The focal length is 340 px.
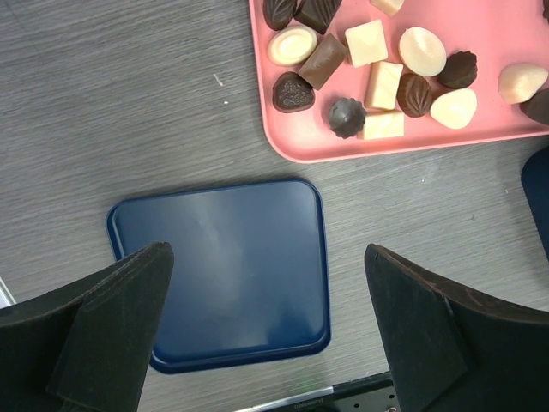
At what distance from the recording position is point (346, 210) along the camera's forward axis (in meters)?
0.304

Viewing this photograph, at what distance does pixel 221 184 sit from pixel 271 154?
49 millimetres

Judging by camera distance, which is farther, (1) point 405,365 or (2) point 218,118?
(2) point 218,118

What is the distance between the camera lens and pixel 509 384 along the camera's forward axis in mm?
63

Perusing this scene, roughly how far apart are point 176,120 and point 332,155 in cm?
13.0

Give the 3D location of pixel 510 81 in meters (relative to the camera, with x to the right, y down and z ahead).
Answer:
(0.187, -0.100, 0.264)

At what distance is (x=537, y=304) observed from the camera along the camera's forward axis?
35.2 cm

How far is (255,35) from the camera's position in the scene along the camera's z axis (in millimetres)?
241

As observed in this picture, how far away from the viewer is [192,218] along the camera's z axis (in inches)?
11.69

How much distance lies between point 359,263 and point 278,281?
3.15 inches

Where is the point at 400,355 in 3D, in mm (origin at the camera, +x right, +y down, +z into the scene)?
(41, 49, 110)

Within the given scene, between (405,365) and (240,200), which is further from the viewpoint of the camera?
(240,200)

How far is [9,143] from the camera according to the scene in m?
0.267

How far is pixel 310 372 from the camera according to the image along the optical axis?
0.362 m

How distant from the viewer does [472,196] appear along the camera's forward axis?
0.308 meters

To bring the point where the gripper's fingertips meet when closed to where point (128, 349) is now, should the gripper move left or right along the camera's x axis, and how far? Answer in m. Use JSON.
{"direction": "left", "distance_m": 0.042}

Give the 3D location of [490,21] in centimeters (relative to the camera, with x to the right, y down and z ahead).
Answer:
(16.7, -14.4, 25.9)

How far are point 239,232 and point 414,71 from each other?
0.632 feet

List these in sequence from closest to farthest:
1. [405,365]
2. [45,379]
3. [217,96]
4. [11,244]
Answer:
[45,379], [405,365], [217,96], [11,244]

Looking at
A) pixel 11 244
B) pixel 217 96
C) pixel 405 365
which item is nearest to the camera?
pixel 405 365

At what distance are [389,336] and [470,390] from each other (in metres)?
0.047

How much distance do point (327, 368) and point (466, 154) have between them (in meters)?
0.257

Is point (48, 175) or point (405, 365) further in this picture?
point (48, 175)

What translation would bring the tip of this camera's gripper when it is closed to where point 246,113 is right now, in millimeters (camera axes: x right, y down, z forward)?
(-20, -94, 122)

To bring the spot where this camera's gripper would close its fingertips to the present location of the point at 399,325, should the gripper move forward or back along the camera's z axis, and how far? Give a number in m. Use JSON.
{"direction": "back", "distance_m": 0.039}

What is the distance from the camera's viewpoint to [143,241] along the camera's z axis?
301 mm

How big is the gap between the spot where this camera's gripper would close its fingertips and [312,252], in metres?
0.172
